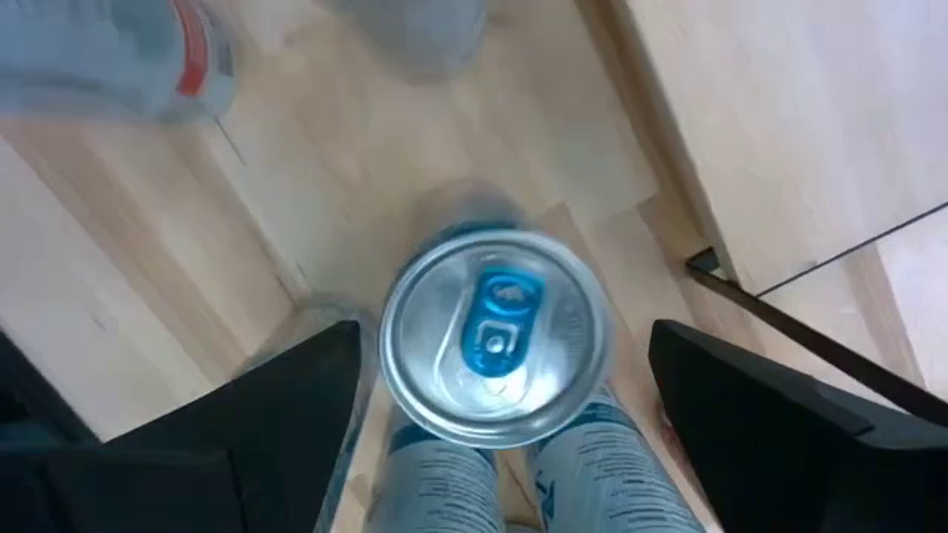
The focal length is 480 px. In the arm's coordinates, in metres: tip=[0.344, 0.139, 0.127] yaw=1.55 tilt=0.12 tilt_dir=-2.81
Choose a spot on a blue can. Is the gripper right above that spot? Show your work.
Blue can: at (493, 339)
Going straight down, the gripper lands at: (517, 344)
Gap right in the image ≈ -0.005 m
Gap up in the image ≈ 0.003 m
Image right, in the arm's axes = (cos(yaw), sin(yaw)) = (cos(1.55), sin(1.55)) = (0.021, 1.000)
Image up, in the arm's axes = (-sin(yaw), cos(yaw)) = (-1.000, 0.021)
Move = gap right * image right + gap up * image up = -0.005 * (0.021, 1.000) + 0.003 * (-1.000, 0.021) = (-0.003, -0.005) m
Goal = tip + move = (0.344, 0.139) + (-0.003, -0.005) = (0.341, 0.134) m
Distance to move = sqrt((-0.003)^2 + (-0.005)^2) = 0.006 m
Lined up (within 0.02 m)? 0.006 < 0.02, so yes
